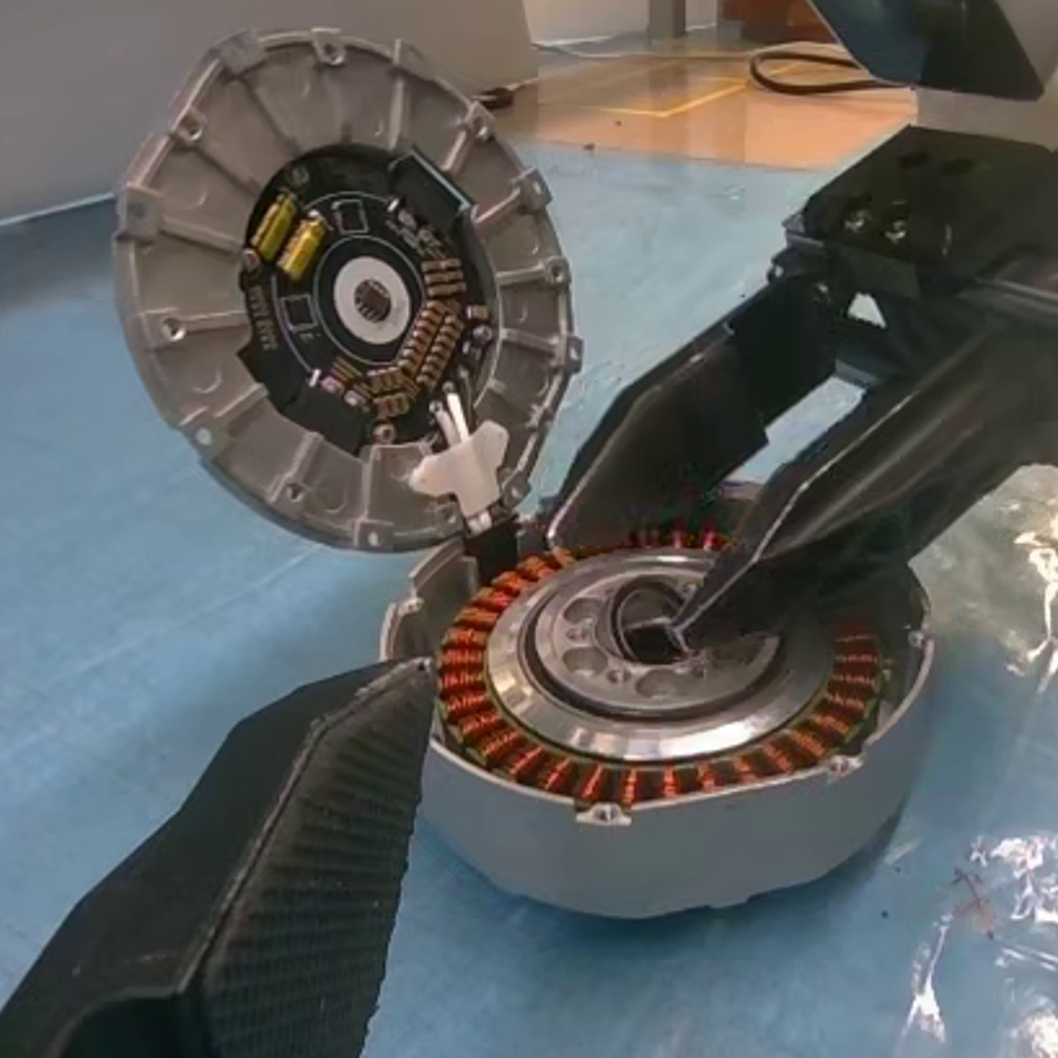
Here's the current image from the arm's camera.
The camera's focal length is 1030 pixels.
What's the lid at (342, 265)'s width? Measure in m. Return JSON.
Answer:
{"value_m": 0.084}
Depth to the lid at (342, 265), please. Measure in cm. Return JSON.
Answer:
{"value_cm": 18.1}
